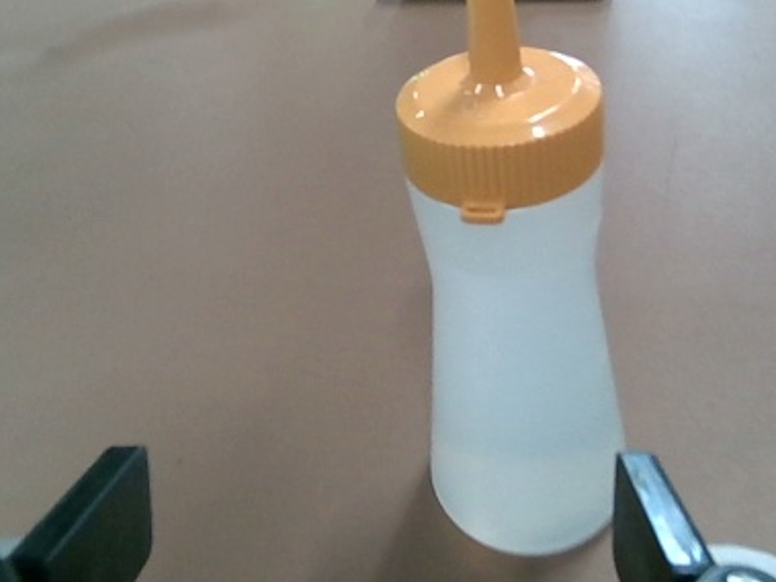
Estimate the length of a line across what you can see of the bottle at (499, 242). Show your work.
Physical span ≈ 4.7 cm
Edge pixels: (425, 247), (596, 236)
Span in pixels = √((596 − 425)² + (247 − 236)²) = 171 px
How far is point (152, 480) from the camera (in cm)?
30.5
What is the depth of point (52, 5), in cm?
79.6
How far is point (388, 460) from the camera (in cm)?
30.2
